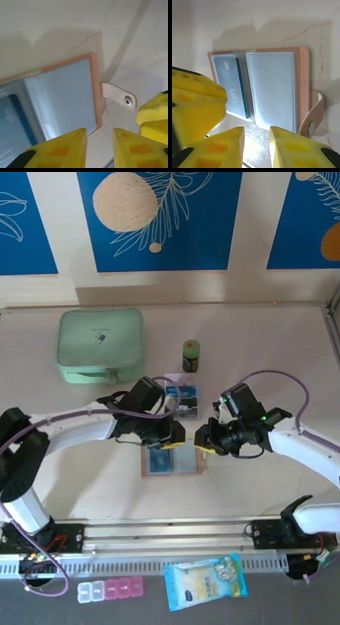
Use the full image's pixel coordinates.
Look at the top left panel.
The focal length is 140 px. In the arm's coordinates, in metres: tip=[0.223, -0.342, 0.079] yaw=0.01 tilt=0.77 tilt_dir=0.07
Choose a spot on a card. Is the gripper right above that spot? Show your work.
Card: pixel (3, 122)
Where the gripper would land: (60, 105)
Offset right in the image: about -0.046 m
Offset up in the image: about 0.005 m (measured parallel to the ground, though from here the point appears below the landing spot)
Image right, in the arm's axes = (cos(yaw), sin(yaw)) = (cos(0.01), sin(0.01)) = (1.000, 0.010)
Image up, in the arm's axes = (-sin(yaw), cos(yaw)) = (-0.010, 1.000)
Move = offset right * image right + offset up * image up = -0.046 * (1.000, 0.010) + 0.005 * (-0.010, 1.000) = (-0.046, 0.005) m
Target = tip + move = (0.223, -0.342) + (-0.046, 0.005) = (0.177, -0.337) m
Length of the move = sqrt((-0.046)^2 + 0.005^2) = 0.046 m
Lined up (within 0.02 m)? 0.046 >= 0.02, so no
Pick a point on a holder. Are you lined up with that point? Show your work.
Holder: pixel (55, 91)
Where the gripper would land: (60, 105)
Offset right in the image: about -0.003 m
Offset up in the image: about 0.015 m
Image right, in the arm's axes = (cos(yaw), sin(yaw)) = (cos(0.01), sin(0.01)) = (1.000, 0.010)
Image up, in the arm's axes = (-sin(yaw), cos(yaw)) = (-0.010, 1.000)
Move = offset right * image right + offset up * image up = -0.003 * (1.000, 0.010) + 0.015 * (-0.010, 1.000) = (-0.003, 0.015) m
Target = tip + move = (0.223, -0.342) + (-0.003, 0.015) = (0.220, -0.327) m
Length of the move = sqrt((-0.003)^2 + 0.015^2) = 0.015 m
Lined up (within 0.02 m)? 0.015 < 0.02, so yes
